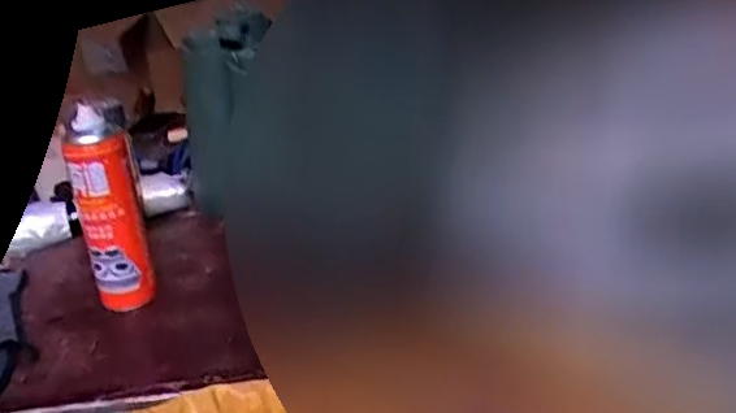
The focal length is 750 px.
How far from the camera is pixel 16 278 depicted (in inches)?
37.84

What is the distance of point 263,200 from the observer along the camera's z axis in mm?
1085

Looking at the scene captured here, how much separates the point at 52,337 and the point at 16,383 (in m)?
0.078

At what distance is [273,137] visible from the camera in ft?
3.203

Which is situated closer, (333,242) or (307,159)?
(307,159)

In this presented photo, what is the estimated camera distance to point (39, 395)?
0.724 meters

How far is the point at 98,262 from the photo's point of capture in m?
0.851

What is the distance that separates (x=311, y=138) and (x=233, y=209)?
273 mm

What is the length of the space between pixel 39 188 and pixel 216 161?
336mm

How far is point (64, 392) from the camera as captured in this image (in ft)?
2.389

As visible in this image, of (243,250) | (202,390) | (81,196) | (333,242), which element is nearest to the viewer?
(202,390)

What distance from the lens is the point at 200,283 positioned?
35.92 inches

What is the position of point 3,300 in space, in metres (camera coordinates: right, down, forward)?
(-0.448, 0.116, 0.916)

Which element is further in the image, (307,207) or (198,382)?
(307,207)

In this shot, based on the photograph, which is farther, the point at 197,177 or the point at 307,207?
the point at 197,177

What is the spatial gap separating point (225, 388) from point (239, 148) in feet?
1.428

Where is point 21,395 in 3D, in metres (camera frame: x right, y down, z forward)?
(-0.338, 0.184, 0.727)

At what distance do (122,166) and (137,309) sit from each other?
0.546ft

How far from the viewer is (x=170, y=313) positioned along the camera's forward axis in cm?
85.2

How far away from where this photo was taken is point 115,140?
0.837m

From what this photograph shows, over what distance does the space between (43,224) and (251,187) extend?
11.63 inches

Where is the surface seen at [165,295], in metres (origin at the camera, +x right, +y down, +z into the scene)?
(-0.242, 0.106, 0.891)

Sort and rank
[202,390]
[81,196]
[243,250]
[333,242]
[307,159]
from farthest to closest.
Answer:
[243,250] → [333,242] → [307,159] → [81,196] → [202,390]
